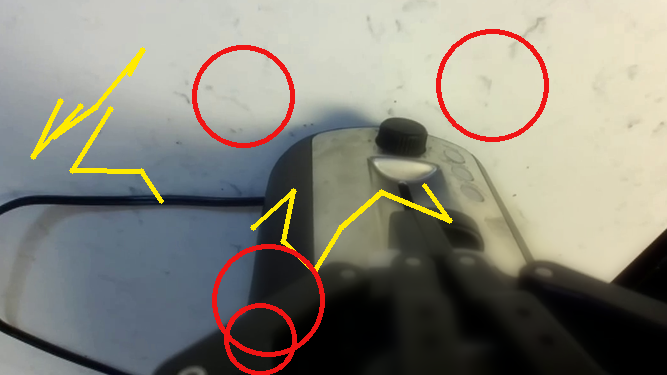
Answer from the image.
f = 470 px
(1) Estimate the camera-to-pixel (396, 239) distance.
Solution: 5.9 inches, roughly.
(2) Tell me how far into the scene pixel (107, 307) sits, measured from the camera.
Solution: I'd estimate 14.9 inches.
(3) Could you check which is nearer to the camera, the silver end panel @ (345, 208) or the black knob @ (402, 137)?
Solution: The silver end panel is in front.
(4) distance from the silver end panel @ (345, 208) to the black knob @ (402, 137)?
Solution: My estimate is 2.5 inches.
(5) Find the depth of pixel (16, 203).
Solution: Roughly 12.3 inches from the viewpoint.
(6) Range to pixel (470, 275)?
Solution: The camera is 4.8 inches from pixel (470, 275).
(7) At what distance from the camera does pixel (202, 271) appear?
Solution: 14.3 inches from the camera.
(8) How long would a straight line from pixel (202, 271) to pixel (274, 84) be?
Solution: The distance is about 6.4 inches.
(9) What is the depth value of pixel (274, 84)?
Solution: The depth is 11.3 inches.
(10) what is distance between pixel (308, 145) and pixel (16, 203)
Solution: Approximately 8.1 inches.
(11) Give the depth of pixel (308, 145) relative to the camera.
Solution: Close to 10.7 inches.
